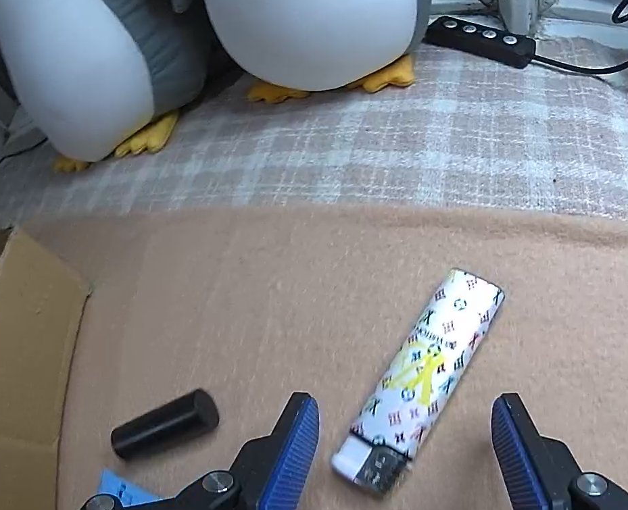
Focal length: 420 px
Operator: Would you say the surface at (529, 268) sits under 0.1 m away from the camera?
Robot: No
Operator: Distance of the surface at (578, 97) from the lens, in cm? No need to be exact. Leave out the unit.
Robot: 18
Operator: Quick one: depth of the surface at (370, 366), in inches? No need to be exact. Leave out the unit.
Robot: 6
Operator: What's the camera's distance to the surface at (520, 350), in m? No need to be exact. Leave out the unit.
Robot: 0.13
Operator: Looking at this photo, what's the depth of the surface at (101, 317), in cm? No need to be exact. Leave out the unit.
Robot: 21
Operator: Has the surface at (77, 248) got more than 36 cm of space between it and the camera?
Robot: No
